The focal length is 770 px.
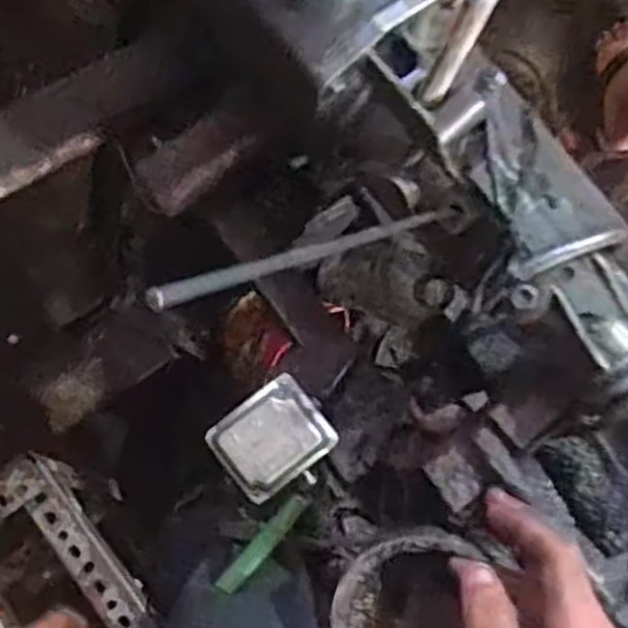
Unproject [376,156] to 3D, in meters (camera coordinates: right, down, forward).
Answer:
(0.050, -0.126, 0.619)

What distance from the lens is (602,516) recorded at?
0.687 meters

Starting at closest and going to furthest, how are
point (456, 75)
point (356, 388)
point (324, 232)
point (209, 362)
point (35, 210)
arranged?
1. point (456, 75)
2. point (356, 388)
3. point (324, 232)
4. point (209, 362)
5. point (35, 210)

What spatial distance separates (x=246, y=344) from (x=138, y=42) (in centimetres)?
47.0

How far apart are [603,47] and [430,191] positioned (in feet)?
3.551

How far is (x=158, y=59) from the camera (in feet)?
2.298

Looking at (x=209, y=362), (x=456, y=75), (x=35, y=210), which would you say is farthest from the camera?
(x=35, y=210)

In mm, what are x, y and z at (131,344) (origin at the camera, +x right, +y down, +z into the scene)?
(-267, 45, 1115)

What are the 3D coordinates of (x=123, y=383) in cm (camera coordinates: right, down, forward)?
(-28.0, 10.2, 112.1)

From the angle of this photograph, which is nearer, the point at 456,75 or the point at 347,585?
the point at 456,75

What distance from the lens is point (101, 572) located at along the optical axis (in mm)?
679

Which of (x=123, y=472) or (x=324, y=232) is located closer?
(x=324, y=232)

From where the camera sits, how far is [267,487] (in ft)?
2.015

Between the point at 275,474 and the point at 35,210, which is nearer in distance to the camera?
the point at 275,474

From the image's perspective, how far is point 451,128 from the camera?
1.704ft

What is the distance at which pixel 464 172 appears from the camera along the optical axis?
532 mm

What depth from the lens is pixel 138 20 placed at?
0.689 meters

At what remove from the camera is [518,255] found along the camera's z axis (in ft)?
1.698

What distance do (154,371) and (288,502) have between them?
0.534m

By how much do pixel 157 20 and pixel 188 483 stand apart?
25.49 inches

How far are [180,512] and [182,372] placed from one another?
0.651 feet

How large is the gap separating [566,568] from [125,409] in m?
0.862

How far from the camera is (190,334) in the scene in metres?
1.092
